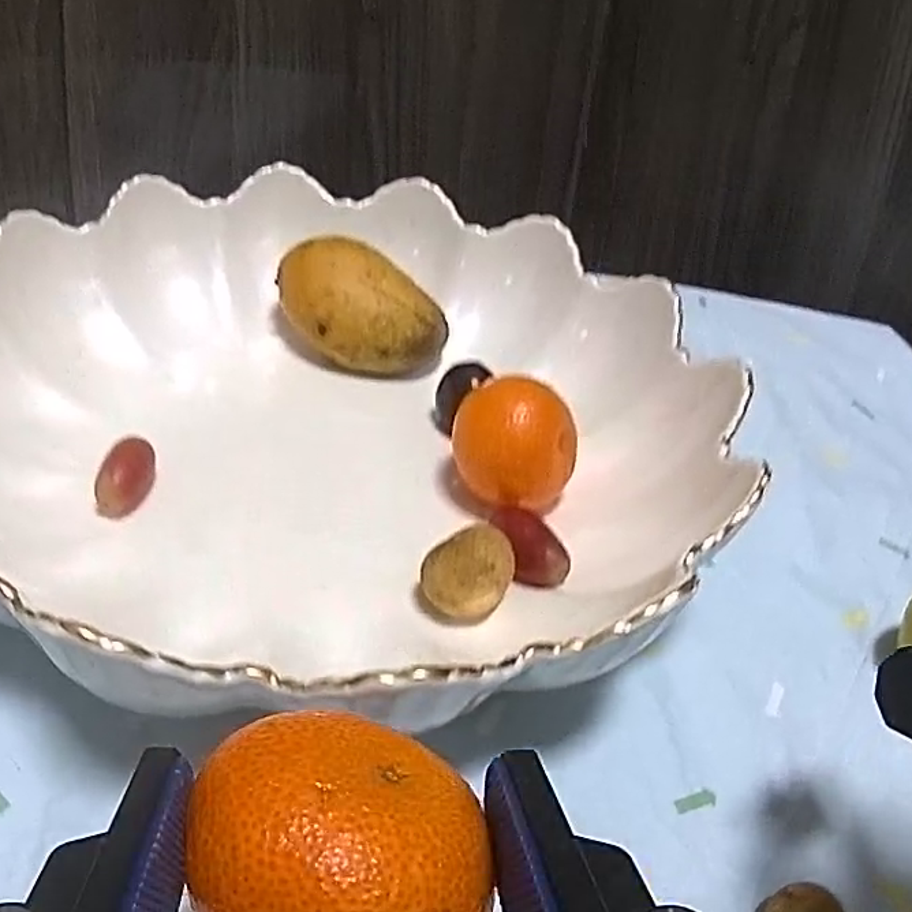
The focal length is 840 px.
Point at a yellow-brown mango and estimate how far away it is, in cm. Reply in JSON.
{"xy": [359, 302], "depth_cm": 32.2}
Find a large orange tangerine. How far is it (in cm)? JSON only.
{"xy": [343, 855], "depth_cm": 9.7}
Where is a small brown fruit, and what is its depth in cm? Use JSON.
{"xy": [466, 572], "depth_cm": 23.4}
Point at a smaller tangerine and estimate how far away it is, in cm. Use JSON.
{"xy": [514, 443], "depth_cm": 26.1}
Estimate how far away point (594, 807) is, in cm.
21.0
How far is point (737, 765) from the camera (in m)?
0.221
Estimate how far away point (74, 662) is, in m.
0.160
